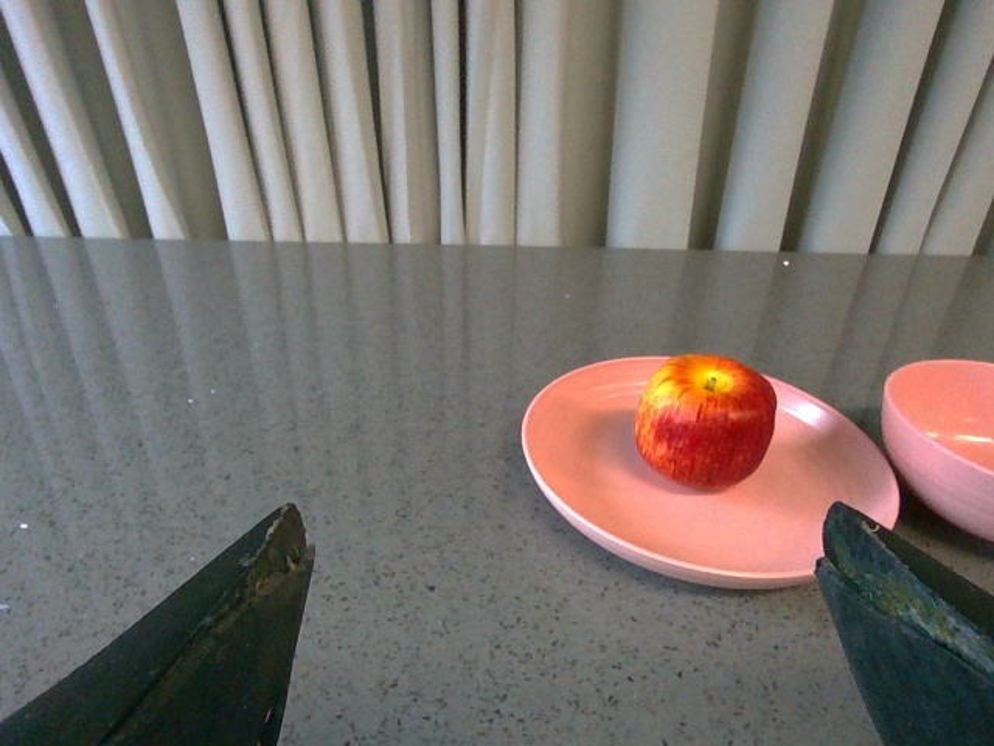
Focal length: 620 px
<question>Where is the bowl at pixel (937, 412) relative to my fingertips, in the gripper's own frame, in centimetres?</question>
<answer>25.4 cm right, 12.9 cm down and 22.9 cm forward.</answer>
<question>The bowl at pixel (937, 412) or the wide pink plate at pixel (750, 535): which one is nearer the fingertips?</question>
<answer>The wide pink plate.</answer>
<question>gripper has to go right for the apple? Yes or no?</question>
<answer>Yes.</answer>
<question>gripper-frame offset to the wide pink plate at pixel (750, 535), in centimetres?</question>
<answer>11.9 cm right, 15.2 cm down and 15.2 cm forward.</answer>
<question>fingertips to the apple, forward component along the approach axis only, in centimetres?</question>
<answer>About 17.6 cm.</answer>
